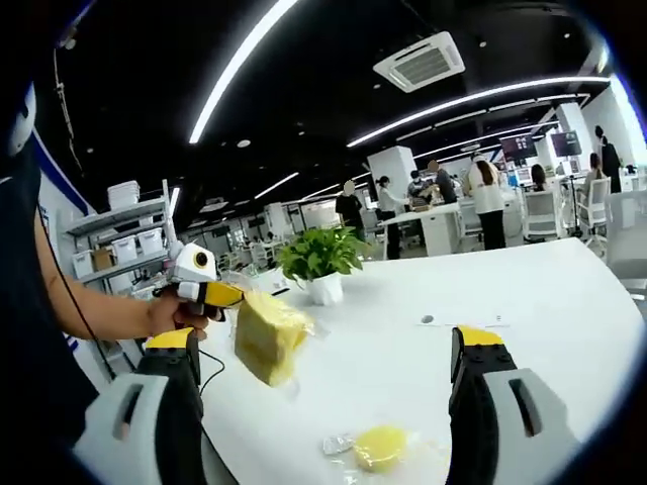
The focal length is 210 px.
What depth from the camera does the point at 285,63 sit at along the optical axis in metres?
1.65

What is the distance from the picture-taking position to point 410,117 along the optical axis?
3276mm

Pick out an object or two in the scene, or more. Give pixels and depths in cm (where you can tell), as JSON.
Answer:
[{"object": "potted green plant", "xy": [319, 267], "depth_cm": 80.8}, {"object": "white table", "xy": [545, 293]}, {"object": "yellow silicone block", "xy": [267, 338], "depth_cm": 17.1}]

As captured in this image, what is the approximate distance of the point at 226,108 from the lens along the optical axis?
216.1 cm

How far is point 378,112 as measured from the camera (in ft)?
10.66

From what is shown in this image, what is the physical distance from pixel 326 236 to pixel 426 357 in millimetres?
562

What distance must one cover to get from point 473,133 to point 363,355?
663.5 centimetres

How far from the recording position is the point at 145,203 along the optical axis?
5.208 ft

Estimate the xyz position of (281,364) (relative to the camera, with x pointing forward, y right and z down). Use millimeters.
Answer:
(169, -41, 116)

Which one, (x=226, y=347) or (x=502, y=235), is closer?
(x=226, y=347)

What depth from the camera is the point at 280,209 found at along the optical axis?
583.3 cm

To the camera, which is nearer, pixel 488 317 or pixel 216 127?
pixel 488 317

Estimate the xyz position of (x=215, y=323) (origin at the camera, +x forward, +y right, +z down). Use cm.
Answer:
(91.0, -55.3, 42.8)

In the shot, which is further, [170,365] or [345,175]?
[345,175]

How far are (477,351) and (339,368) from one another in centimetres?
46.2

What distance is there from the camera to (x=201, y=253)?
0.30 meters

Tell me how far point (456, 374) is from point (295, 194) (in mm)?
6119

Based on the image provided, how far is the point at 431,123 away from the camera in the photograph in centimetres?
410.3
